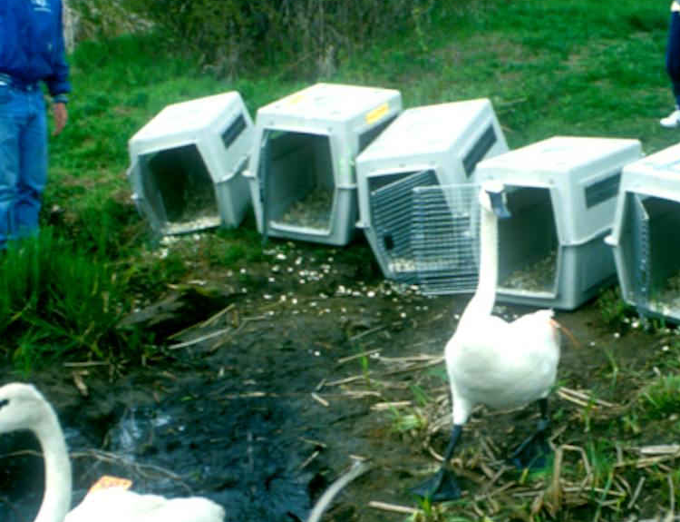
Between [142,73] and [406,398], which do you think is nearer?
[406,398]

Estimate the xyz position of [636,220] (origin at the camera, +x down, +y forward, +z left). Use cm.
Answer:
(-21, 584, -149)

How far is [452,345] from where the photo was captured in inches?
177

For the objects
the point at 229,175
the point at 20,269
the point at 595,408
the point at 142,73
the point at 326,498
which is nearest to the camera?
the point at 326,498

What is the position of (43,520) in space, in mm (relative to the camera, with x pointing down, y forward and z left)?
(834, 3737, 954)

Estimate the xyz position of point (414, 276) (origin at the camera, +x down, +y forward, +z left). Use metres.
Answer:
(0.09, 6.73, -0.43)

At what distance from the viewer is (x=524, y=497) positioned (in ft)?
14.5

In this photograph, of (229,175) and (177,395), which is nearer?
(177,395)

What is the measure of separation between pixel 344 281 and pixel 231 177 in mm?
1242

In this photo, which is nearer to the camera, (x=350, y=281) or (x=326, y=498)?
(x=326, y=498)

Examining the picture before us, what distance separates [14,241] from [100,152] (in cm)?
307

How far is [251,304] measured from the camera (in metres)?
6.76

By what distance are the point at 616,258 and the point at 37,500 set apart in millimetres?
2993

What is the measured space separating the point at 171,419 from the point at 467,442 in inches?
57.3

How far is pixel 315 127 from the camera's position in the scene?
7117mm

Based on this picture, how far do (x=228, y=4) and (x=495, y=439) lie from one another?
792 centimetres

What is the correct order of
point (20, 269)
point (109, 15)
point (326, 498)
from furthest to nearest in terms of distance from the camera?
point (109, 15) → point (20, 269) → point (326, 498)

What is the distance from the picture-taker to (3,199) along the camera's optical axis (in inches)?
270

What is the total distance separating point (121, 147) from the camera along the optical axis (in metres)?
9.40

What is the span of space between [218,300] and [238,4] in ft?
19.9

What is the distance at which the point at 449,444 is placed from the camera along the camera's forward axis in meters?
4.72

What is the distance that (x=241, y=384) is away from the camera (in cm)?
583

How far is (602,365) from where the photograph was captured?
5.51 m
